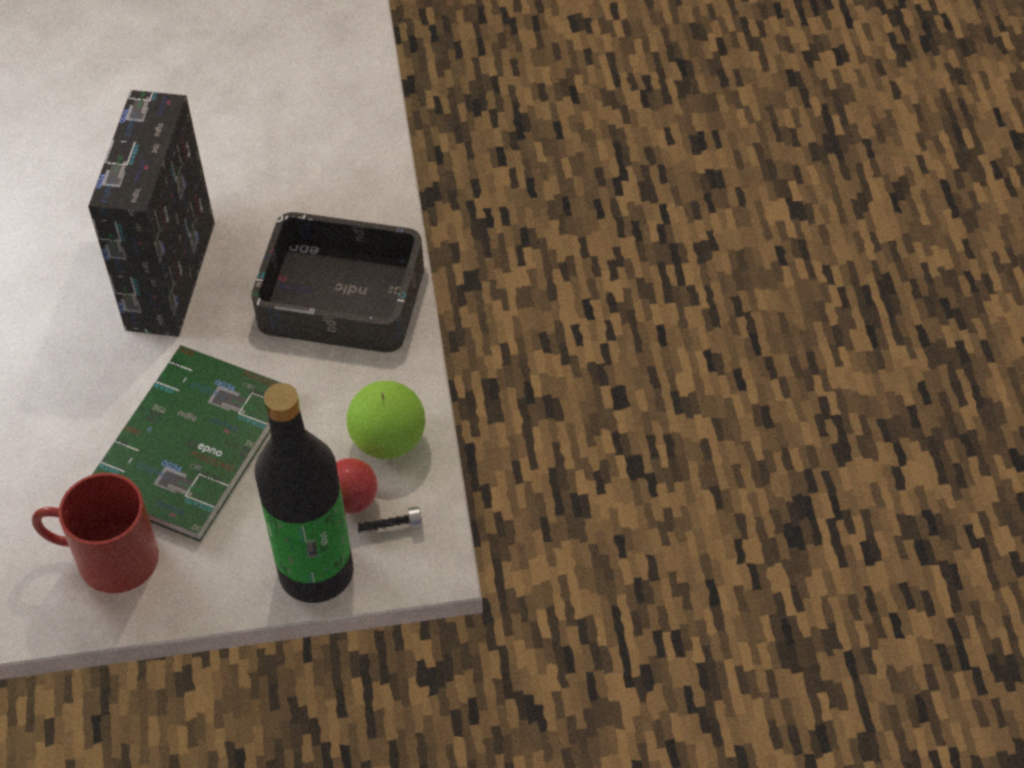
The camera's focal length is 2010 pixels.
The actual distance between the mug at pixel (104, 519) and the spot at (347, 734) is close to 1.00 metres.
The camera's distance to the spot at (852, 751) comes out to 2.91 metres.
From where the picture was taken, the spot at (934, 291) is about 3.39 metres away.
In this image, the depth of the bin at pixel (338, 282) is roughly 2.22 metres.
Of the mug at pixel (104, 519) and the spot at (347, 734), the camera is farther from the spot at (347, 734).
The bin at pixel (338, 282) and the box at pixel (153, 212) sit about 0.26 metres from each other.
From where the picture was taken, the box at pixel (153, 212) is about 2.04 metres away.
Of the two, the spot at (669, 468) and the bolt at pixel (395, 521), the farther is the spot at (669, 468).
